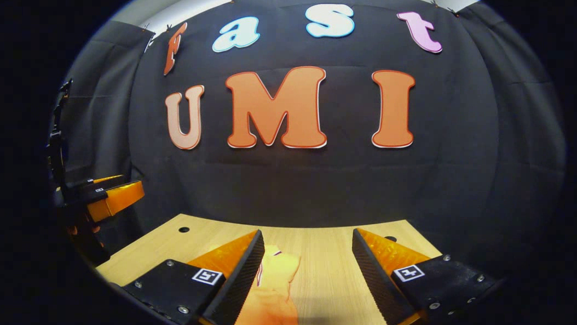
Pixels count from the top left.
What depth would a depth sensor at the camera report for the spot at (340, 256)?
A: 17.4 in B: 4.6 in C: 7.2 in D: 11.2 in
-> A: 17.4 in
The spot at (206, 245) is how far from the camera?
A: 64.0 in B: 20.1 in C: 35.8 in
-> B: 20.1 in
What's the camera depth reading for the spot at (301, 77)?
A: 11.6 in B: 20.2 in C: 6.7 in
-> B: 20.2 in
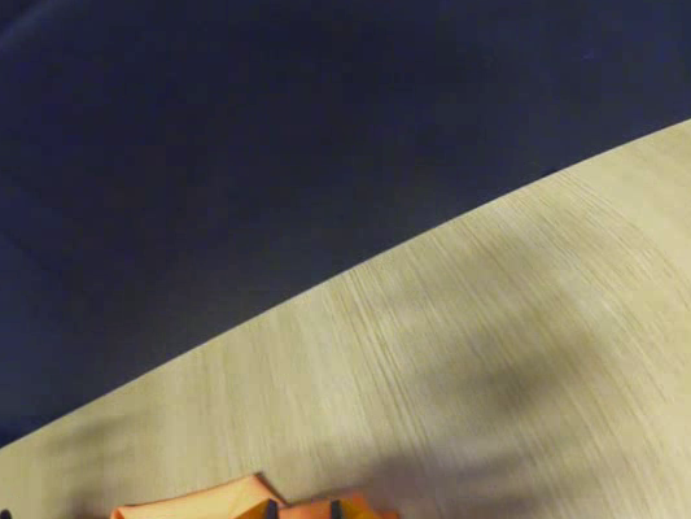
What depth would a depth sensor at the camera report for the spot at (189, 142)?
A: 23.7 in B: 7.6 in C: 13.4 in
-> B: 7.6 in
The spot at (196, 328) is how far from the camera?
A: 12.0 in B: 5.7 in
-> A: 12.0 in
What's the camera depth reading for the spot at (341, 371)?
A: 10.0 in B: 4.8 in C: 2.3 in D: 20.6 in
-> A: 10.0 in
